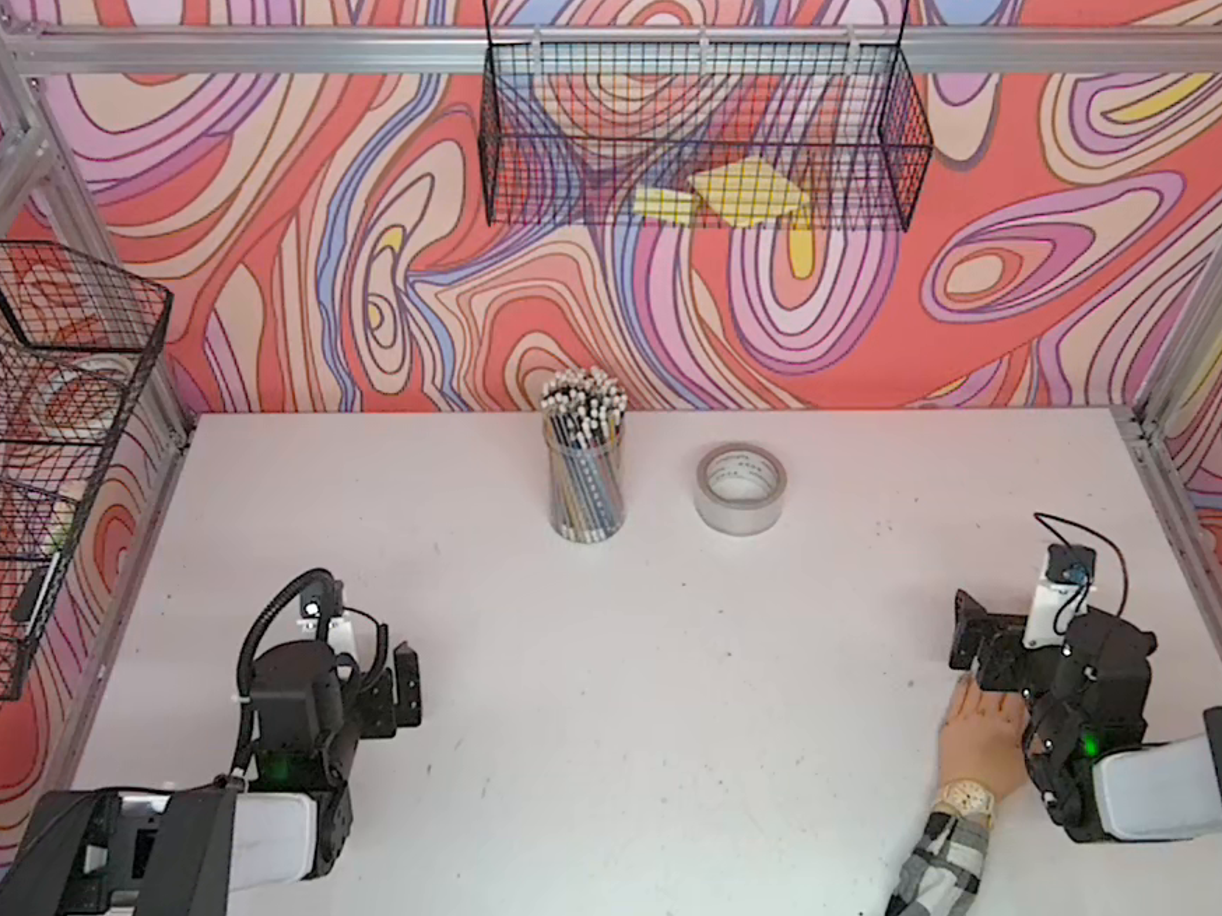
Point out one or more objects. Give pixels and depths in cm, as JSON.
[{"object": "clear tape roll", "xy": [737, 487], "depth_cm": 115.1}, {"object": "yellow sticky notes", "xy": [740, 192], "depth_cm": 93.2}]
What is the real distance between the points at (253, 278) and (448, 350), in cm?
22.4
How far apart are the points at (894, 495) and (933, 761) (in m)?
0.323
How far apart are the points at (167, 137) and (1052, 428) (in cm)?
104.3
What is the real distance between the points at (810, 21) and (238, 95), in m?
0.534
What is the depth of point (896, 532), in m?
1.126
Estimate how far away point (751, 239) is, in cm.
110.4
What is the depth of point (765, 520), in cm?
112.5
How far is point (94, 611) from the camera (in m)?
1.088
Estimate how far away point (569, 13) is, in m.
0.920
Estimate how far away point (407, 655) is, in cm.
88.1
